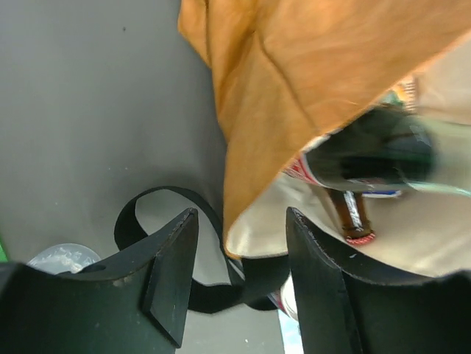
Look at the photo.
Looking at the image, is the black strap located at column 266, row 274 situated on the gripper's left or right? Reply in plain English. Relative to the end effector, the black strap located at column 266, row 274 falls on the right.
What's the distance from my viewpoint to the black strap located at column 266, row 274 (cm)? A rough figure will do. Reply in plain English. In camera coordinates, the black strap located at column 266, row 274 has a depth of 17 cm.
